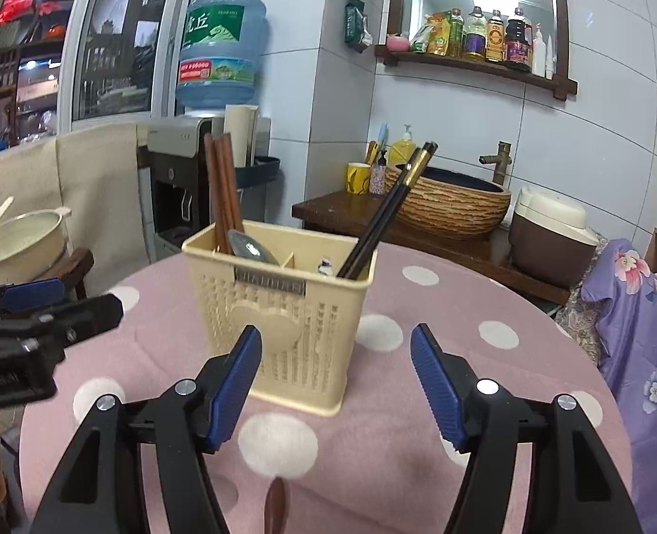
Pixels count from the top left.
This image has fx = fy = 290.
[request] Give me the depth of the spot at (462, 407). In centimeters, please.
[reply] ~6.9 cm
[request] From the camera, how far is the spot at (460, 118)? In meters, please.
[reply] ~0.885 m
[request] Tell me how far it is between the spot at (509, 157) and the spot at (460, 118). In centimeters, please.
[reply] ~23.2 cm
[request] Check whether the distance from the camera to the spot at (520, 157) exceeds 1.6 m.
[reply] no
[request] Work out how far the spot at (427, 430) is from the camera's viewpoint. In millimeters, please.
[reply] ~241 mm
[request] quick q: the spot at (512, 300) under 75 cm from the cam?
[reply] yes
